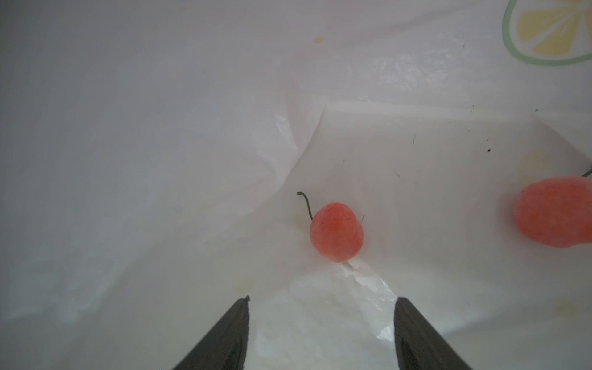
Prompt: how much further does the gripper need to advance to be level with the pinkish-orange fruit near [552, 222]
Response: 40 millimetres.

Prompt: In the left-right direction, how far is the pinkish-orange fruit near [552, 222] from the fingers?
Response: 149 millimetres right.

